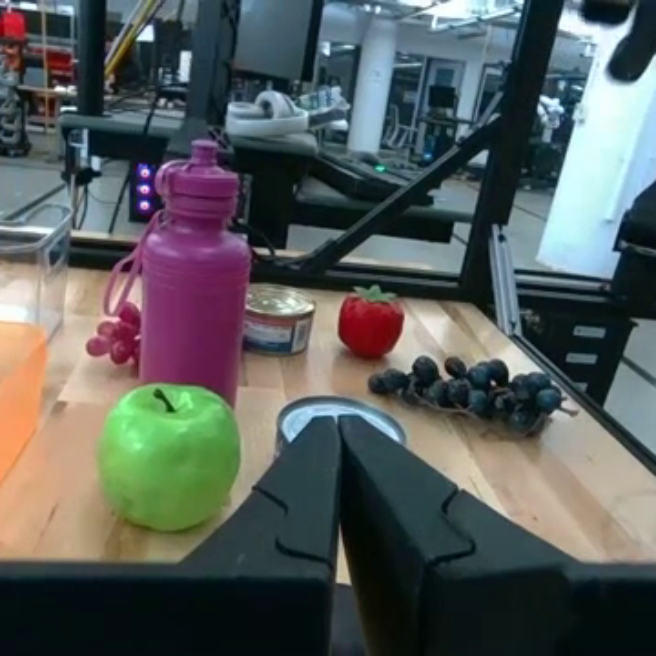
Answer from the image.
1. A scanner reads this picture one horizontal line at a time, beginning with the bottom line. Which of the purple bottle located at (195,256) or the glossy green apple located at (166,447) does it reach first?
the glossy green apple
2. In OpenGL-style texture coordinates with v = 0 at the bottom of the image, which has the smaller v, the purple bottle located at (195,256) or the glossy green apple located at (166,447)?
the glossy green apple
